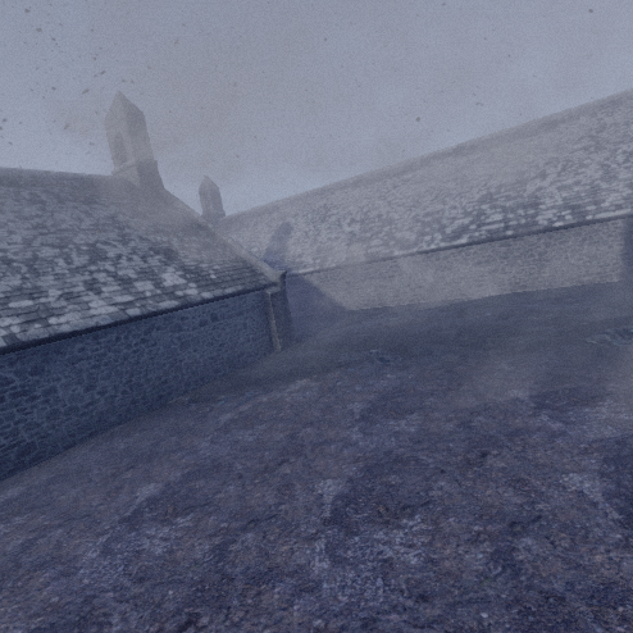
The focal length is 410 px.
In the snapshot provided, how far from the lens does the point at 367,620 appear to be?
3950 millimetres

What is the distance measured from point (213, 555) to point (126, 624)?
1175 mm

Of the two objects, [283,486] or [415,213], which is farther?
[415,213]

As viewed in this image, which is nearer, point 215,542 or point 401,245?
point 215,542

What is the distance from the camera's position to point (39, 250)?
38.9 ft

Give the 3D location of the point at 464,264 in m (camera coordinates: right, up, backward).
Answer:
(7.75, 2.76, -22.38)

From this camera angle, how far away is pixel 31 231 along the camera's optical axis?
40.6 ft

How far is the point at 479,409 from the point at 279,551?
4.95 meters

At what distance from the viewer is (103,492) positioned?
732 centimetres

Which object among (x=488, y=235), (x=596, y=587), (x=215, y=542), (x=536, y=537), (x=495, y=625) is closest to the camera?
(x=495, y=625)

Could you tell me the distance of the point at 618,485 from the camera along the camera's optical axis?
17.7 ft

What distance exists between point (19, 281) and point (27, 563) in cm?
769

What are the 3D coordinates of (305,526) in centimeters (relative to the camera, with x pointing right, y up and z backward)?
(-16, -279, -549)

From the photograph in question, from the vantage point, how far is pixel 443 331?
15.6 metres

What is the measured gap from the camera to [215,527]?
576 cm

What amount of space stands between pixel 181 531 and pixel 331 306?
21.6 metres

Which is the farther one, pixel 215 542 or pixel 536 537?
pixel 215 542

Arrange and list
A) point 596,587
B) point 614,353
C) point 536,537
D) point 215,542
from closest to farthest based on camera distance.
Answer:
point 596,587
point 536,537
point 215,542
point 614,353

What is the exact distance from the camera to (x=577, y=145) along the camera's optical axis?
22.4m

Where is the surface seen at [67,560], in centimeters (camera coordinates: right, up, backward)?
(-349, -341, -550)

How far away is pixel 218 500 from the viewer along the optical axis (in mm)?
6450

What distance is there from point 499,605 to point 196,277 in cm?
1329

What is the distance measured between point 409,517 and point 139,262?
1219cm
